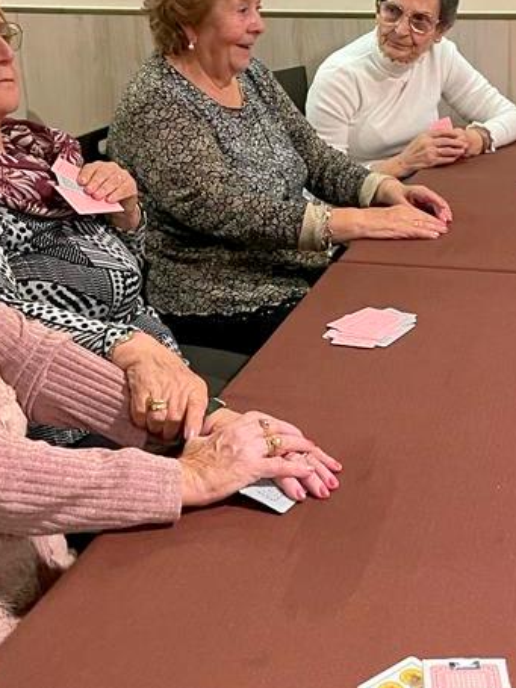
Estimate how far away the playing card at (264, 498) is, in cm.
117.6
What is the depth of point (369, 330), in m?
1.669
